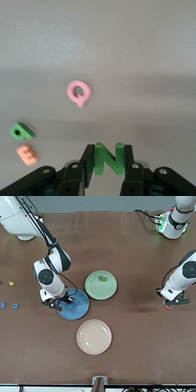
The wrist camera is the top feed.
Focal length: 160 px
Prompt: 7.7 cm: is the smaller green letter at (21,130) wider than that? Write 1 for yes and 0 for no.
Response: 0

